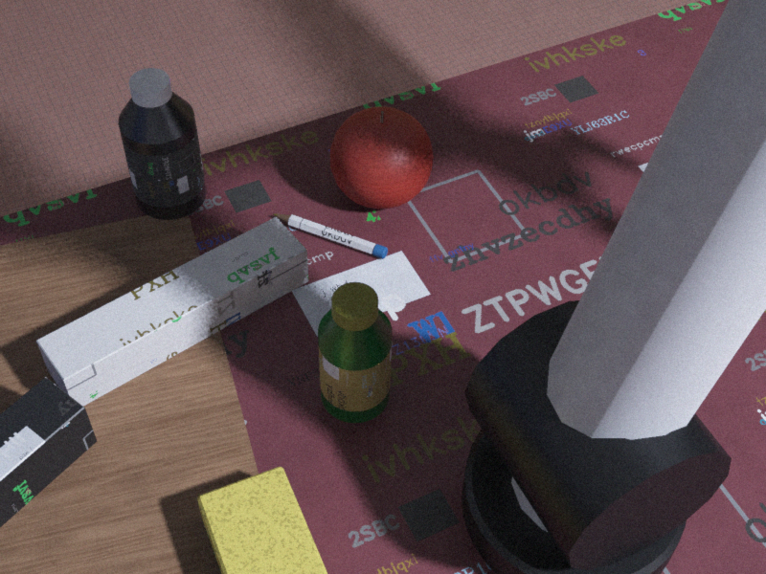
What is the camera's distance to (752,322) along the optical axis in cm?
52.1

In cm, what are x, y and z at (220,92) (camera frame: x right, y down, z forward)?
(-29.2, -35.1, 191.6)

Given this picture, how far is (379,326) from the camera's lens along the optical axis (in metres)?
0.689

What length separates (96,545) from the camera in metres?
0.683

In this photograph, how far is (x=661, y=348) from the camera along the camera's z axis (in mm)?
523

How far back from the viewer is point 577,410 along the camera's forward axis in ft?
1.889

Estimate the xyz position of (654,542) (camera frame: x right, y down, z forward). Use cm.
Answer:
(16.7, 15.7, 65.4)

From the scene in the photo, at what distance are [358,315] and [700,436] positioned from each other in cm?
21.8

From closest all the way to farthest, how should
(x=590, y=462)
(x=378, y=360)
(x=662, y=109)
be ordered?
1. (x=590, y=462)
2. (x=378, y=360)
3. (x=662, y=109)

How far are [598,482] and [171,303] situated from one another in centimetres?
34.2

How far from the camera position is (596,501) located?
56.6cm

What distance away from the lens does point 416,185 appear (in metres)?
0.842

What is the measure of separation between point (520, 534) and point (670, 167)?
276 mm

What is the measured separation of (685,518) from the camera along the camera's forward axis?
63.8cm

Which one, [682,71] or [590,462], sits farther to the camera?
[682,71]

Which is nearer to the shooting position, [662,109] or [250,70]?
[662,109]

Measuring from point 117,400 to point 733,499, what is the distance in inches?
16.92
